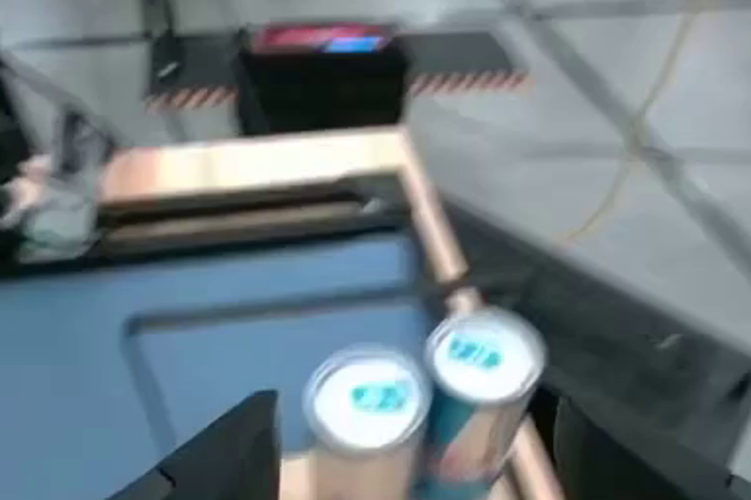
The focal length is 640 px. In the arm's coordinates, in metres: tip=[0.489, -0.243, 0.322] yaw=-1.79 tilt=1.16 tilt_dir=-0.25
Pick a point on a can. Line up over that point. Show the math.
Can: at (370, 395)
Spot straight below the gripper: below the image
Error right in the image ≈ -0.004 m
Error up in the image ≈ 0.108 m
Image right, in the arm's axes = (cos(yaw), sin(yaw)) = (cos(-1.79), sin(-1.79)) = (-0.217, -0.976)
Image up, in the arm's axes = (-sin(yaw), cos(yaw)) = (0.976, -0.217)
Move = error right × image right + error up × image up = -0.004 × (-0.217, -0.976) + 0.108 × (0.976, -0.217) = (0.106, -0.020) m
Goal = tip + move = (0.489, -0.243) + (0.106, -0.020) = (0.595, -0.263) m
Length of the move = √(0.106² + (-0.020)²) = 0.108 m
Lined up before moving (within 0.02 m)? 0.108 ≥ 0.02, so no
